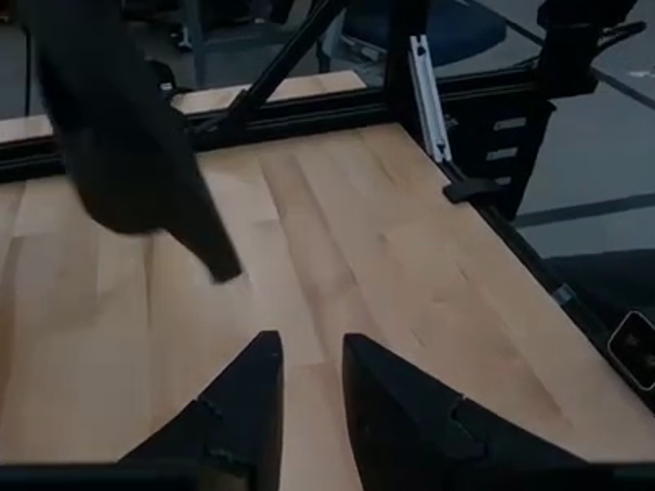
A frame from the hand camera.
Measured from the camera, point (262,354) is 9.2 cm away.
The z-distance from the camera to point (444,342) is 42.9 cm.
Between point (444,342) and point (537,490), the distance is 39.4 cm.
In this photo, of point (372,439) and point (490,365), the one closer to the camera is point (372,439).
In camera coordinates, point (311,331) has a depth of 43.6 cm.
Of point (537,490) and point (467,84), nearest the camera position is point (537,490).
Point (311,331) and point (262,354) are 34.8 cm apart.
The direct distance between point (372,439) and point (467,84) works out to 77.5 cm.
